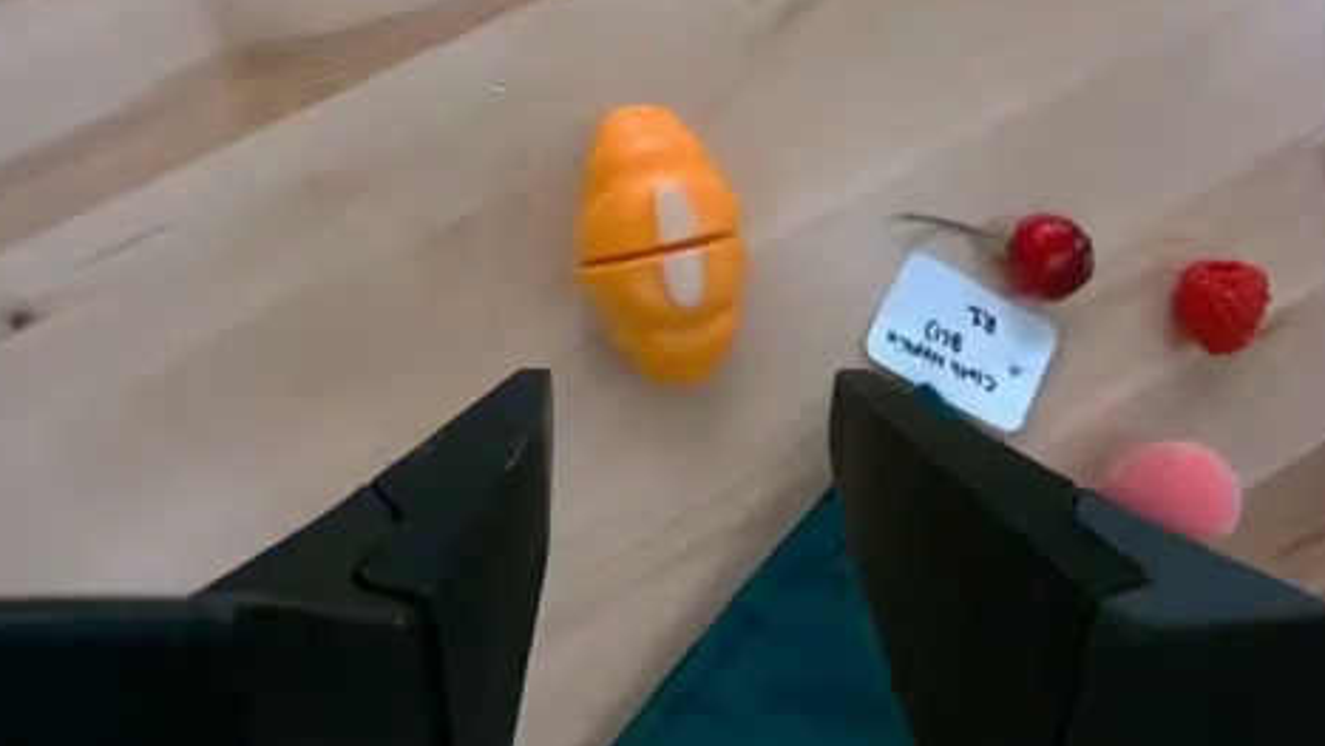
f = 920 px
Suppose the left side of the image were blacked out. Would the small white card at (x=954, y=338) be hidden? no
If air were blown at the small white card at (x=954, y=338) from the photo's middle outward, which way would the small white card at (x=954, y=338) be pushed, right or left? right
